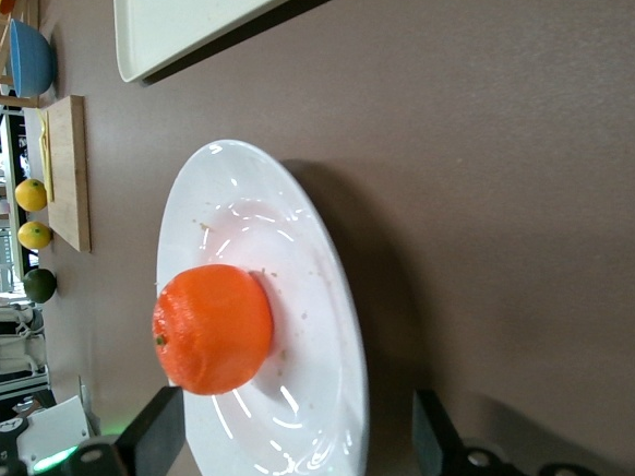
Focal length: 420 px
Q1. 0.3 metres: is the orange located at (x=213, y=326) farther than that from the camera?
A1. No

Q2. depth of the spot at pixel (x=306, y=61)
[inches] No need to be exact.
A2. Depth: 9 inches.

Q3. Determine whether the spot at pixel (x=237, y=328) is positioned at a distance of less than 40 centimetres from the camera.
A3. Yes

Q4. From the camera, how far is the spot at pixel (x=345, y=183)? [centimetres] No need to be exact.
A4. Estimated at 21 centimetres.

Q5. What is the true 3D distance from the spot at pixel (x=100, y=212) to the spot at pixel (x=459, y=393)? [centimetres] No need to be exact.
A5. 58 centimetres

